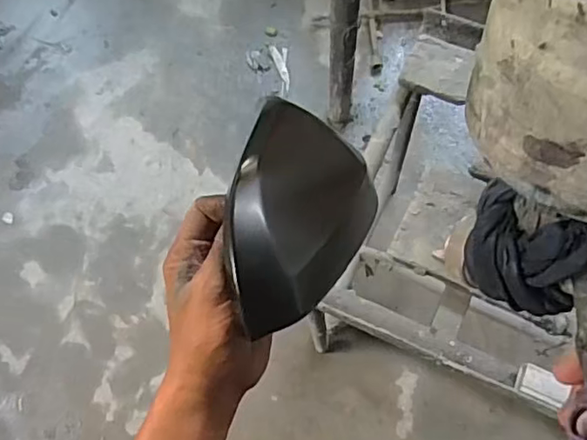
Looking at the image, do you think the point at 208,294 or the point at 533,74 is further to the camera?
the point at 208,294

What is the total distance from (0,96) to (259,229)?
5.287 feet

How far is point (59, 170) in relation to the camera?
1.623 meters

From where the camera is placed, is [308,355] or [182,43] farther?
[182,43]

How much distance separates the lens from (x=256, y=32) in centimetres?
170.5

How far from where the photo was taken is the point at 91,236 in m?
1.558

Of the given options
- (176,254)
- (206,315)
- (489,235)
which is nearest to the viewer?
(489,235)

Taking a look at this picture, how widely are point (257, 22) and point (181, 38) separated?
226mm

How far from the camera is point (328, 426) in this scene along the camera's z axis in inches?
54.51

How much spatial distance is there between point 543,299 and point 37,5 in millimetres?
1899

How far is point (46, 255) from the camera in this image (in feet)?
5.094

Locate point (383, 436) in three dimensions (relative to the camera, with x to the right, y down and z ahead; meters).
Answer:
(0.210, 0.505, 1.370)

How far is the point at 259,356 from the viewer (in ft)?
1.305

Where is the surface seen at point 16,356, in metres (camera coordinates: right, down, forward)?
(-0.698, 0.345, 1.484)

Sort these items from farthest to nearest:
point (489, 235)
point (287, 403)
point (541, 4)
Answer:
1. point (287, 403)
2. point (489, 235)
3. point (541, 4)

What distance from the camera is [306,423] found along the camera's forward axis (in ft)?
4.547

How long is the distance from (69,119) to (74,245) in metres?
0.374

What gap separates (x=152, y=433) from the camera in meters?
0.366

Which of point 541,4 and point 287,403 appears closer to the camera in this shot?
point 541,4

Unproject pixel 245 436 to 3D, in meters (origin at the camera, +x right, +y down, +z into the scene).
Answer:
(-0.111, 0.499, 1.352)

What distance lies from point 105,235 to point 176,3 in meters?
0.739

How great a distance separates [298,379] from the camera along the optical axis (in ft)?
4.631

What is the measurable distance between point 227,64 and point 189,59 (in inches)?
4.47
